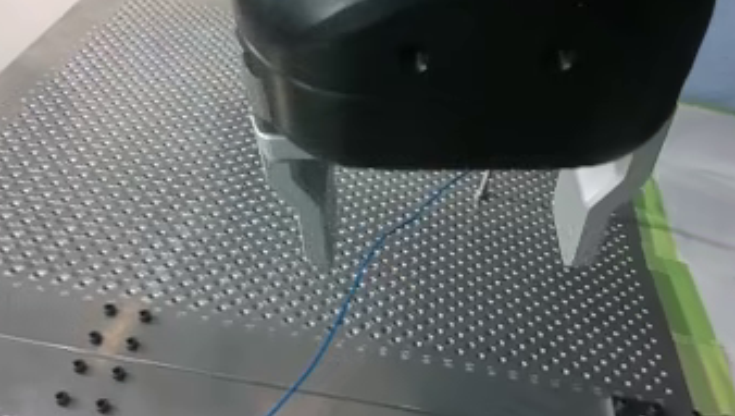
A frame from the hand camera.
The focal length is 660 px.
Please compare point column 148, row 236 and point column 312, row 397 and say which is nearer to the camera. Point column 312, row 397.
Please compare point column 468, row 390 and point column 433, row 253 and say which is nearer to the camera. Point column 468, row 390.
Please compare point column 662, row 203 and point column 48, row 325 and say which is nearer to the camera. Point column 48, row 325.
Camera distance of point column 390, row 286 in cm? 65 centimeters.
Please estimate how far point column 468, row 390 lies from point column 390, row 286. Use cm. 13 centimeters.
